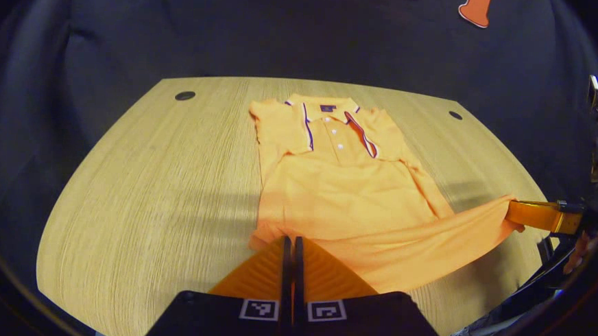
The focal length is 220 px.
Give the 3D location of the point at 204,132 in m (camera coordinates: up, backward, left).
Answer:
(0.075, -0.388, 0.182)

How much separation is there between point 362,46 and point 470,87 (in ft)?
1.69

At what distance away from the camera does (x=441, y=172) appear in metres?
0.37

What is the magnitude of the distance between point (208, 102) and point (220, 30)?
0.25 meters

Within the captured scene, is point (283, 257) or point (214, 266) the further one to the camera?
point (214, 266)

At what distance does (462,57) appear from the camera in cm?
51.4

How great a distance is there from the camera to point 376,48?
54.0 cm

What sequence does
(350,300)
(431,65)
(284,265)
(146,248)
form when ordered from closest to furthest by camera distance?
1. (350,300)
2. (284,265)
3. (146,248)
4. (431,65)

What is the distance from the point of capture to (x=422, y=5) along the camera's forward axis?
37.2 cm

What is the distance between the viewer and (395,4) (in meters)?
0.40

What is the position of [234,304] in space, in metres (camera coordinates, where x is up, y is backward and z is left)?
(-0.061, -0.067, 0.024)

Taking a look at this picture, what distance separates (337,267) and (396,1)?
2.267 ft

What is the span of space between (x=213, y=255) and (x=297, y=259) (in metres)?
0.16

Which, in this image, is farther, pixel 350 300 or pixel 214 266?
pixel 214 266

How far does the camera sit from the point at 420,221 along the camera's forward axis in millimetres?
277

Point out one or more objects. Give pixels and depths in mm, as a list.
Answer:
- wooden table [162,186]: 282 mm
- shirt [343,190]: 313 mm

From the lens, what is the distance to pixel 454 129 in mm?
513

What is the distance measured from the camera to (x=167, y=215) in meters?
0.25
